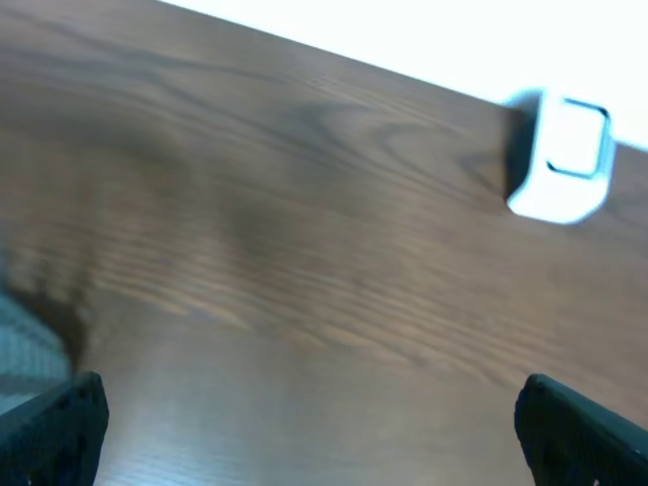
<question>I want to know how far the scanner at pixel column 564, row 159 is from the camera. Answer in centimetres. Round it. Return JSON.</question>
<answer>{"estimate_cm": 48}</answer>
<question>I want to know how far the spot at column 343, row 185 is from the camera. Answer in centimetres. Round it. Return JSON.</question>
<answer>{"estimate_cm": 49}</answer>
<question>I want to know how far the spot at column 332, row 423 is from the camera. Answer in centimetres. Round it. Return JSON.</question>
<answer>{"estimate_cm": 41}</answer>
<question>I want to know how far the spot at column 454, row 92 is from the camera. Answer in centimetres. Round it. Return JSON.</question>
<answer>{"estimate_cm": 56}</answer>
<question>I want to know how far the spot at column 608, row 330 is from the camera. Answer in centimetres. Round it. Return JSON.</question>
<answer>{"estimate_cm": 50}</answer>
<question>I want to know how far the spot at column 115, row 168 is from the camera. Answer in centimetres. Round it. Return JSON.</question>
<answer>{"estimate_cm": 44}</answer>
